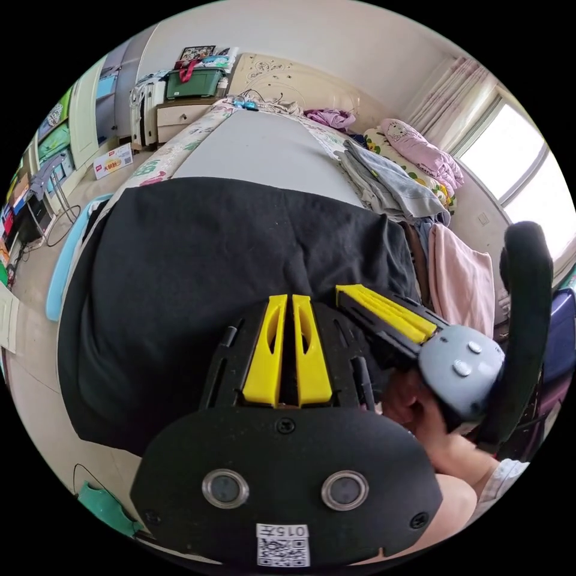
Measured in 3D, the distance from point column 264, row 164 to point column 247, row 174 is 9.0 cm.
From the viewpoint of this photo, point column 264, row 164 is 36.6 cm away.
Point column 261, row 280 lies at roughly 17.2 cm from the camera.
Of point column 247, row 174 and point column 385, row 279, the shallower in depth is point column 385, row 279.
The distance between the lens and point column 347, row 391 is 6.0 cm.
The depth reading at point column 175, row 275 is 14.9 cm.
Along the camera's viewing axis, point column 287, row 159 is 42.2 cm out.
